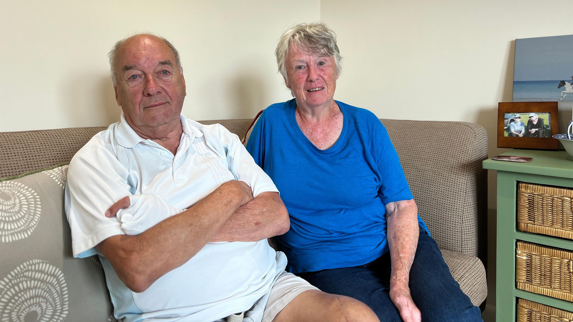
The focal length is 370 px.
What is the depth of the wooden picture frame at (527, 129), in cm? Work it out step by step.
Endpoints: (497, 125), (558, 125)
Actual size ~ 28.4 cm
Size in pixels = 558 - 497 = 61 px
Depth = focal length * actual size / size in pixels = 370 * 28.4 / 61 = 172.3 cm
